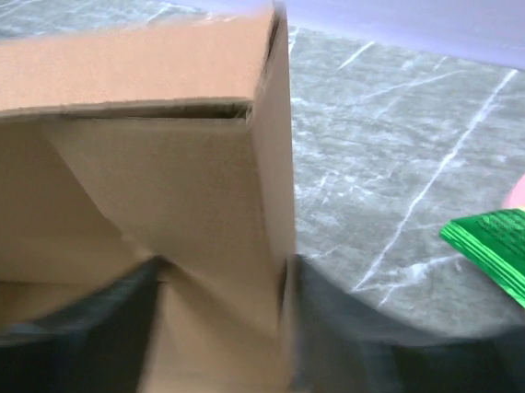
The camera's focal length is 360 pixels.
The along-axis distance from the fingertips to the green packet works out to 0.052m.
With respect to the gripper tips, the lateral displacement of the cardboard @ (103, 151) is 0.034m to the left.
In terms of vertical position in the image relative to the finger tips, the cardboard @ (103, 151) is further up.
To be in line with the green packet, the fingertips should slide 0.161m to the right.
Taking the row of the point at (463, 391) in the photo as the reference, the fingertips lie above it.
